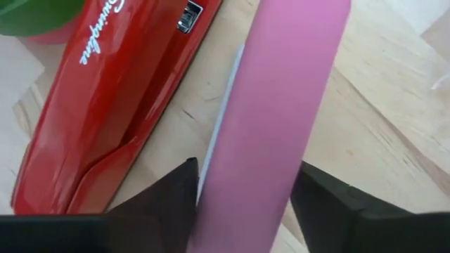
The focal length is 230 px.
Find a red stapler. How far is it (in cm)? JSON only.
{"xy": [133, 45], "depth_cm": 9.8}
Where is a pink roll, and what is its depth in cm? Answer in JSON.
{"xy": [297, 27], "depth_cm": 7.6}
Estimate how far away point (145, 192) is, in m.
0.069
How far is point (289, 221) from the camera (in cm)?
14.9
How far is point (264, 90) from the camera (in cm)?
7.9
